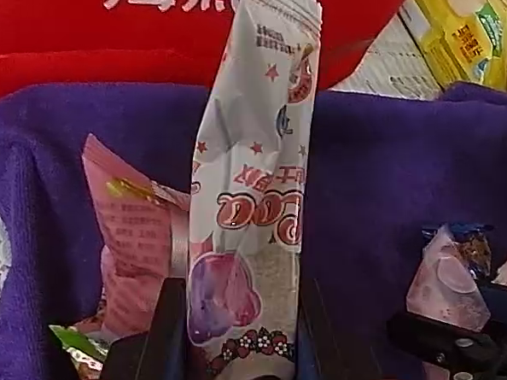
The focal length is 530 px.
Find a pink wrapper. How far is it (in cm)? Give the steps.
Pixel: (248, 178)
Edge pixels: (189, 223), (301, 231)
Size in pixels = sqrt((301 - 189)^2 + (231 - 223)^2) = 112 px
Actual size: about 2.2 cm
Distance = focal length * actual size / size in pixels = 530 * 2.2 / 112 = 10.4 cm
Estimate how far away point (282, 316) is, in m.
0.098
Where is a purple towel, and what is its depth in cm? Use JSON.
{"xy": [391, 166], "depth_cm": 29.6}
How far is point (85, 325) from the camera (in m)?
0.181
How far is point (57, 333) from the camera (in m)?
0.164
